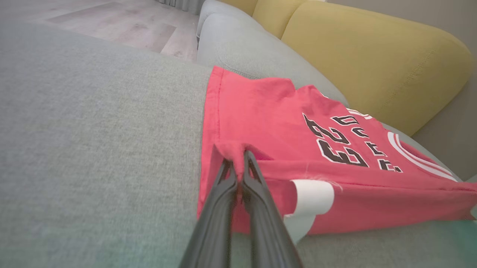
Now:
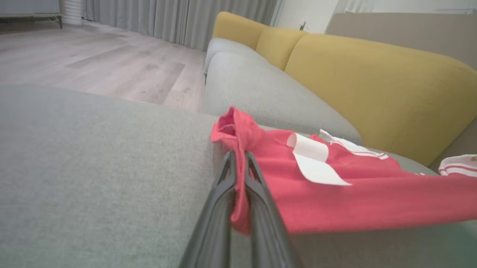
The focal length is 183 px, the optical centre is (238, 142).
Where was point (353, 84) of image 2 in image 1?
[347, 54]
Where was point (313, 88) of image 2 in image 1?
[308, 58]
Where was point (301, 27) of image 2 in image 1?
out of view
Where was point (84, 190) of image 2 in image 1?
[80, 101]
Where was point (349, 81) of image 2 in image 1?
[344, 51]
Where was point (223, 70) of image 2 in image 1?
[217, 31]
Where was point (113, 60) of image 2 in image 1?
[97, 17]
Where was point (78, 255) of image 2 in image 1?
[78, 146]
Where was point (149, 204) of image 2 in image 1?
[145, 118]
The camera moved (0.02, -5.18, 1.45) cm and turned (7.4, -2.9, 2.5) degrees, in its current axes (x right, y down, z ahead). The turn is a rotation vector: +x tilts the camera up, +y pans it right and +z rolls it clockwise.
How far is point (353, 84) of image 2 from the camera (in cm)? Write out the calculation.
Match in image 1: (347, 54)
Lens distortion: small
Without the rotation = (347, 54) rotated by (-7.4, 2.9, -2.5) degrees = (350, 75)
Disparity in y = 75 - 84 = -9 px, too small to triangulate
Depth ≈ 82.8 cm
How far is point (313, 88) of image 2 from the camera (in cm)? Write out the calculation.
Match in image 1: (308, 58)
Lens distortion: small
Without the rotation = (308, 58) rotated by (-7.4, 2.9, -2.5) degrees = (312, 81)
Disparity in y = 81 - 88 = -7 px, too small to triangulate
Depth ≈ 110.8 cm
